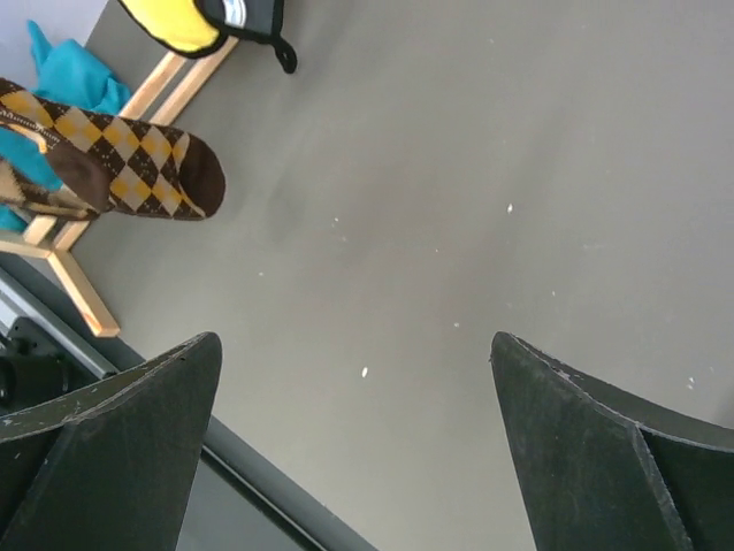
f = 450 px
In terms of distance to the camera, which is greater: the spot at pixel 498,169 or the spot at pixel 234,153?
The spot at pixel 234,153 is further.
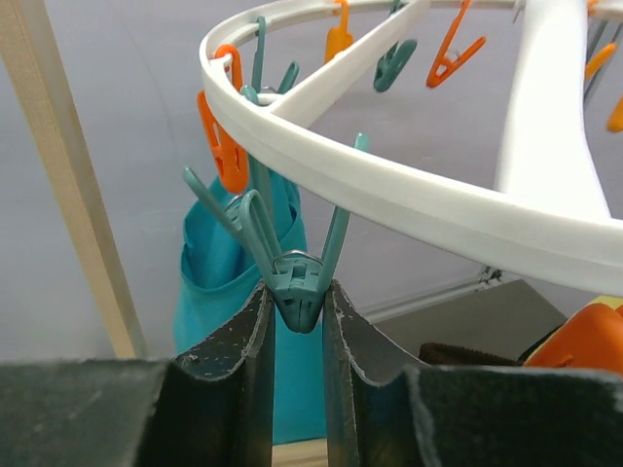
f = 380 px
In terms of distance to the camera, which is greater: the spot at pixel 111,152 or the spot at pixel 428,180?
The spot at pixel 111,152 is further.
